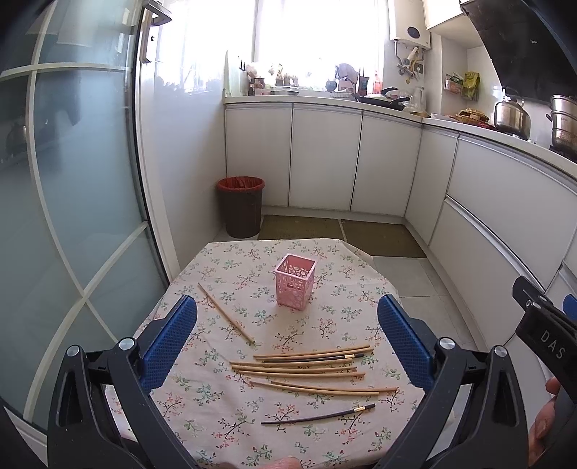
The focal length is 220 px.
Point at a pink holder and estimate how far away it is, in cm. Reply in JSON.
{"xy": [296, 281], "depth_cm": 46.1}
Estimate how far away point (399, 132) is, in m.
1.124
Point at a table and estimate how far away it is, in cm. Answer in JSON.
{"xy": [224, 260], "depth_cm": 65.3}
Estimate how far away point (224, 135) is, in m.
1.206
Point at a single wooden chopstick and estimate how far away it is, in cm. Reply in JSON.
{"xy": [224, 313], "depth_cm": 47.6}
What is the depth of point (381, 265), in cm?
107.9
